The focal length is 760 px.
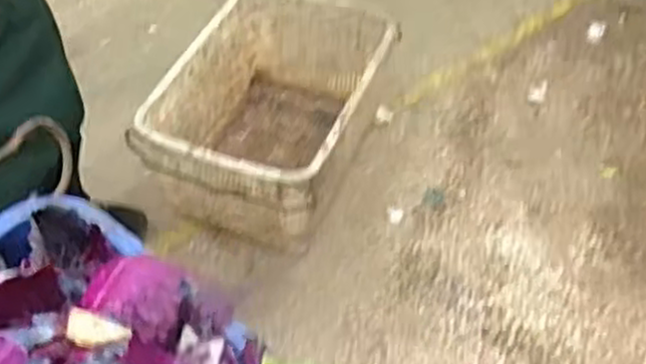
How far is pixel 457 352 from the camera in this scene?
4.812 feet

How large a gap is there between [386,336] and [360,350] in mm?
59

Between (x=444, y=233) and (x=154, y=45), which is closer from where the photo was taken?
(x=444, y=233)

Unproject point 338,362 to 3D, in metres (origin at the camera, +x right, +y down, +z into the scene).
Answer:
(0.025, 0.325, 1.428)

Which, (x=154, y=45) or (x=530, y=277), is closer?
(x=530, y=277)

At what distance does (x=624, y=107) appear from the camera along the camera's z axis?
187.5cm

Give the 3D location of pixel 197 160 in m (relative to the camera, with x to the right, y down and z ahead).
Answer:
(-0.238, -0.042, 1.431)

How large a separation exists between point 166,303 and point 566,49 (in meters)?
1.652

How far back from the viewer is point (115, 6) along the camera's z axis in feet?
6.681

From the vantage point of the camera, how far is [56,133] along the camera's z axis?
696 mm

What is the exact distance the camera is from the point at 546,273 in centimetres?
157.8

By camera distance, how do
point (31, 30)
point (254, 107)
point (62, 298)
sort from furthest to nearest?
point (254, 107) > point (31, 30) > point (62, 298)

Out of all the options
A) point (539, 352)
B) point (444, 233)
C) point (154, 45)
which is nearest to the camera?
point (539, 352)

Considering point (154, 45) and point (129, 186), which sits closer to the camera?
point (129, 186)

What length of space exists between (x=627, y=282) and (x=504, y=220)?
0.257 m

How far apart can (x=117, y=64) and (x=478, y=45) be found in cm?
95.9

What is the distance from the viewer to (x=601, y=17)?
2.120 metres

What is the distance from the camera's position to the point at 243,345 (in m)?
0.609

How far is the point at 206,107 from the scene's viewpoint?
1.715 meters

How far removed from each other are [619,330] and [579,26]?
0.910 metres

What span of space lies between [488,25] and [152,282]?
68.54 inches

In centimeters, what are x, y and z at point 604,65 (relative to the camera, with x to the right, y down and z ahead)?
(71.2, -30.0, 197.7)

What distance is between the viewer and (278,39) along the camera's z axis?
184.5cm
